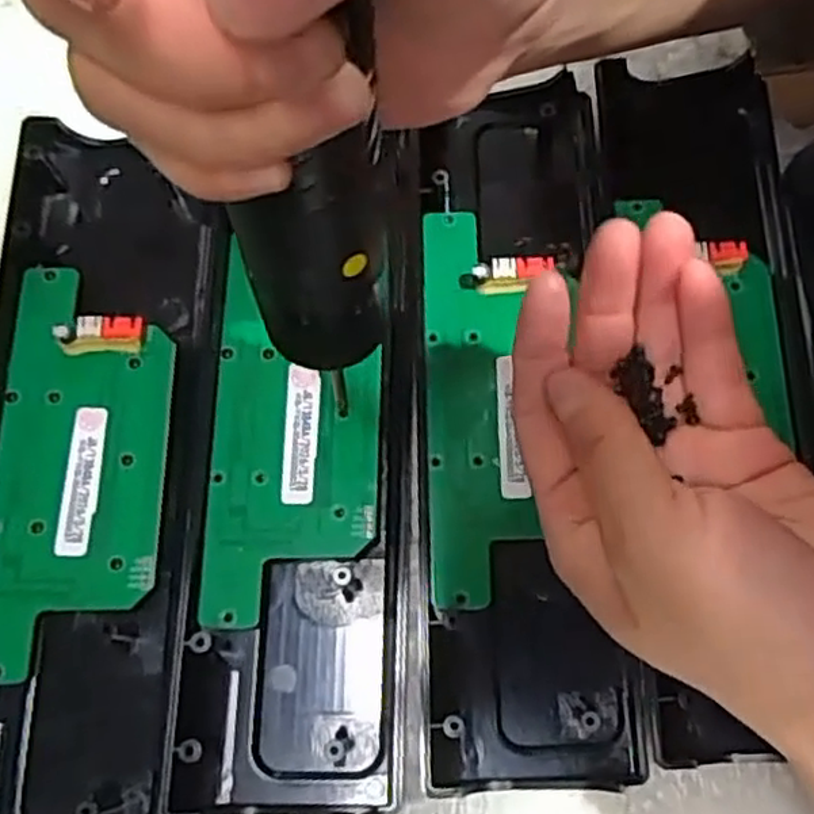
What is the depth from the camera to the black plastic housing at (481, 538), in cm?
28.7
